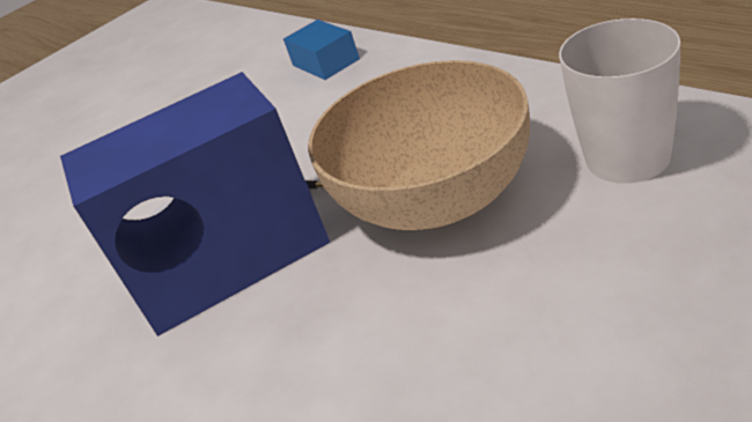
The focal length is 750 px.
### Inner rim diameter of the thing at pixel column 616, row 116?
7.2 cm

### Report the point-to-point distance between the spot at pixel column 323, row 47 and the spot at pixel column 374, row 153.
18.7 cm

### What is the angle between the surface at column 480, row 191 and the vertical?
14 degrees

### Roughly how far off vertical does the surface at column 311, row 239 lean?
0 degrees

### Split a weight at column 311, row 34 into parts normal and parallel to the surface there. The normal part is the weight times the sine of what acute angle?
90 degrees

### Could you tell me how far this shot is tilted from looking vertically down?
53 degrees

